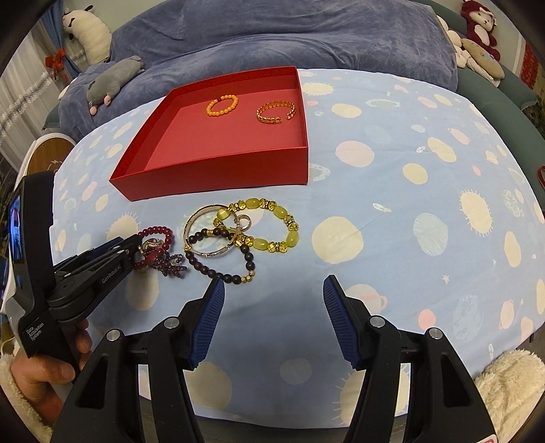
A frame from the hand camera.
the pale blue planet-print cloth near (409, 204) distance from lens	18.9 centimetres
distance from camera to the red box near (218, 169)	19.6 centimetres
depth to the surface at (168, 69)	74.0 centimetres
straight-line distance the surface at (349, 113) to the red box near (218, 169)	22.0 centimetres
camera range to the surface at (349, 113)	27.2 centimetres
the surface at (296, 92) or the surface at (383, 228) in front	the surface at (383, 228)
depth of the surface at (276, 293)	16.9 centimetres
farthest of the surface at (447, 234) and the surface at (401, 162)	the surface at (401, 162)
